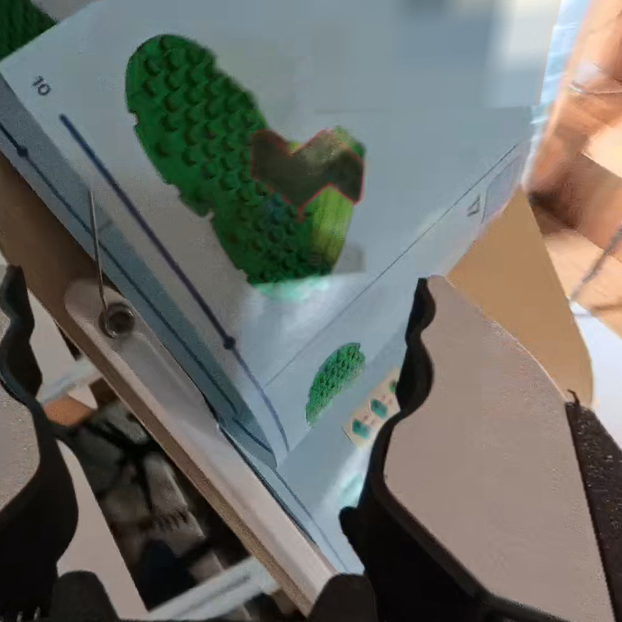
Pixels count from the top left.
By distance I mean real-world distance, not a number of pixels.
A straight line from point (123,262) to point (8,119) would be 58 mm long.
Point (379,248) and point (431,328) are 50 mm apart.
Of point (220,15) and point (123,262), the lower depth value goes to point (220,15).
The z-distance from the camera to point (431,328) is 107 mm.
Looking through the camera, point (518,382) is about 97 mm away.
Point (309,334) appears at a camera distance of 147 mm.
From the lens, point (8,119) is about 152 mm away.
